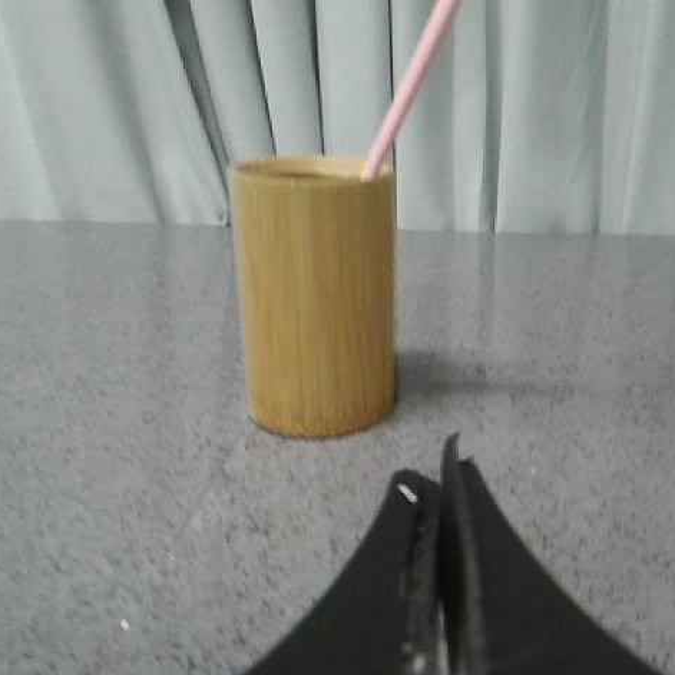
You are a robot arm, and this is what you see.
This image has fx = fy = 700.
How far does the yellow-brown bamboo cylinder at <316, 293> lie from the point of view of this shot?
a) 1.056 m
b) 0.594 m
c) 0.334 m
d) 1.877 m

c

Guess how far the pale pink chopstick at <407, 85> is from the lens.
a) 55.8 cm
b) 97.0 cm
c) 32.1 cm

c

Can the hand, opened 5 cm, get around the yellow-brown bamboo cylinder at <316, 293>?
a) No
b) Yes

a

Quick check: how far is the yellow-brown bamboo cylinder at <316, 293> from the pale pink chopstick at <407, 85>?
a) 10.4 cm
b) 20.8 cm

a

